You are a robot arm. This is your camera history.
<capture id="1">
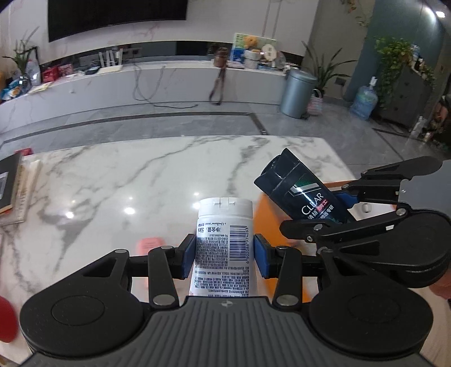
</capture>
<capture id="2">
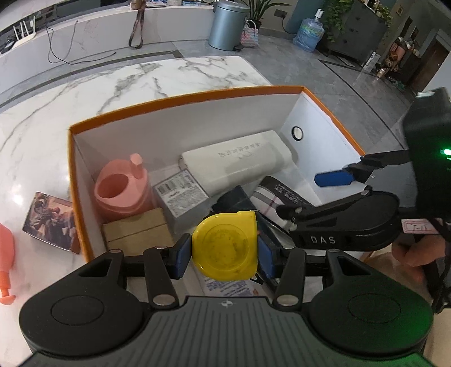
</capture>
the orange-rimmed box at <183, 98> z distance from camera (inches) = 7.6
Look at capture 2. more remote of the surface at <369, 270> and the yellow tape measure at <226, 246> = yellow tape measure at <226, 246>
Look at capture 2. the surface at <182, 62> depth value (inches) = 17.3
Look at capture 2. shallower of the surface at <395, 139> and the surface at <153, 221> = surface at <153, 221>
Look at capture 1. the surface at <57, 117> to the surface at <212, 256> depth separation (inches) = 47.6
